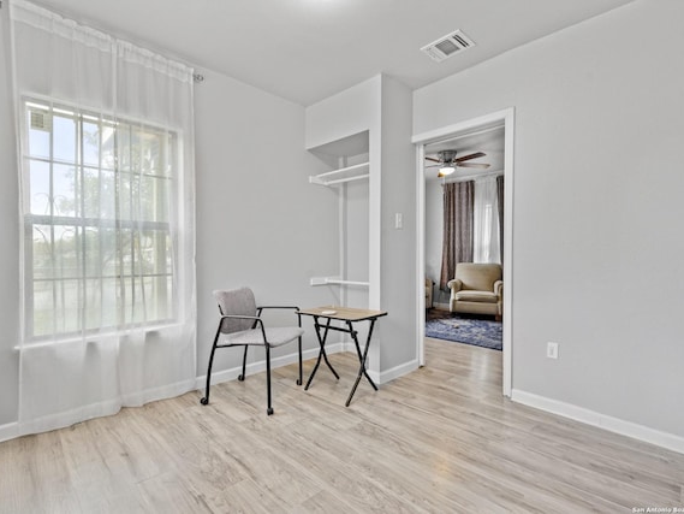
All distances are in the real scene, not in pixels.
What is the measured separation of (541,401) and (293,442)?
5.72ft

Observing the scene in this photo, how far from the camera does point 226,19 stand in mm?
2332

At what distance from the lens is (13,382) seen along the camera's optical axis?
2137 millimetres

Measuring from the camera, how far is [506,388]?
266cm

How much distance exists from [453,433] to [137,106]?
3.06 meters

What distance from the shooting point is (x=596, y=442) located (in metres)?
2.01

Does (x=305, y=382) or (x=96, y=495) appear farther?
(x=305, y=382)

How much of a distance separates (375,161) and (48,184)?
227cm

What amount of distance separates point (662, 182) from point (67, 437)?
150 inches

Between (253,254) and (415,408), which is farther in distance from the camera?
(253,254)

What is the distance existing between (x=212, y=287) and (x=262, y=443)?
1408 mm

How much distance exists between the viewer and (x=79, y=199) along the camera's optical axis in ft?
7.49

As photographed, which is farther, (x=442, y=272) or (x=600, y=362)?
(x=442, y=272)

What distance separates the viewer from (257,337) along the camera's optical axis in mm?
2576

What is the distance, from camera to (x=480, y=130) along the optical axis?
2882 millimetres

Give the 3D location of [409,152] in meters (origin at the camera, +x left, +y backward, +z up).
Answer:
(-0.63, -3.23, 0.97)

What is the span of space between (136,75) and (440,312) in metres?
5.69

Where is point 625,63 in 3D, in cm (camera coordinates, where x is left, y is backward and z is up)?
(-174, -210, 119)

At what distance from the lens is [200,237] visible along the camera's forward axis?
2.92 meters

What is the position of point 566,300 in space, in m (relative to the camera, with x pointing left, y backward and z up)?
(-1.54, -2.36, -0.30)

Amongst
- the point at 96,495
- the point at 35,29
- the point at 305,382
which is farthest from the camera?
the point at 305,382

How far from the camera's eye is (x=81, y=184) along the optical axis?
90.0 inches

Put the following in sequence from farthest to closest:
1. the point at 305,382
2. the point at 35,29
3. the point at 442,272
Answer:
the point at 442,272, the point at 305,382, the point at 35,29
